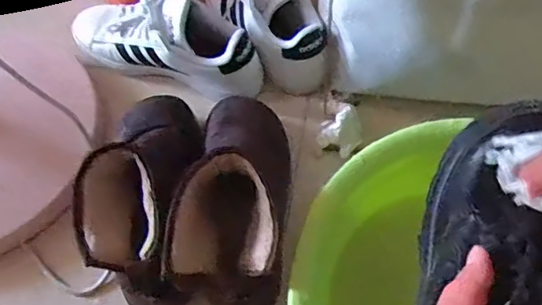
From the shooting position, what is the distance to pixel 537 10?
1.683 ft

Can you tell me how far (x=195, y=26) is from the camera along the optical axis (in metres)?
0.685

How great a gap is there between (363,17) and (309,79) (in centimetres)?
14.1

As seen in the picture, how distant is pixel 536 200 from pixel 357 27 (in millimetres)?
359

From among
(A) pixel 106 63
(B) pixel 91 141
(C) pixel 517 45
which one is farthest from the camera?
(A) pixel 106 63

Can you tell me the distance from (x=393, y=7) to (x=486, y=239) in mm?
296

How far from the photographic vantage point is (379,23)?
57.2 centimetres

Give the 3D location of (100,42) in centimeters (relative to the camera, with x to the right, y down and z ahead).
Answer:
(-23.2, -15.1, 72.6)

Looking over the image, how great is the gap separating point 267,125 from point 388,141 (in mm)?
190

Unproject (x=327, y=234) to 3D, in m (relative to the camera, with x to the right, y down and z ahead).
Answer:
(0.055, 0.079, 0.510)

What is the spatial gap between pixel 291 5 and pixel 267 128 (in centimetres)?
18.2

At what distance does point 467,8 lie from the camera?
504 mm

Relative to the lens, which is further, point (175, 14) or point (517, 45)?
point (175, 14)

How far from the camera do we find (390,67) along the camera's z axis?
61.9cm

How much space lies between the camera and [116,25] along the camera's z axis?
71.2cm

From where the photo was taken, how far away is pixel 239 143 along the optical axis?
2.027 ft

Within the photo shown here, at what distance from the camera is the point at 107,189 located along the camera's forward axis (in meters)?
0.501

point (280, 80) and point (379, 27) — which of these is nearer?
point (379, 27)

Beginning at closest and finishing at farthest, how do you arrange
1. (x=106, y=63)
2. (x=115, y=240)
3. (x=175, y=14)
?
(x=115, y=240) < (x=175, y=14) < (x=106, y=63)

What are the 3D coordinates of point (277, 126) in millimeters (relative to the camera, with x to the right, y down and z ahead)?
(9, -33, 674)

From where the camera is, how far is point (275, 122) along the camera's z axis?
67.3cm

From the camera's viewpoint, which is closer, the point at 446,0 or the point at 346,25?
the point at 446,0

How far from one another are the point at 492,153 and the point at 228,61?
394 millimetres
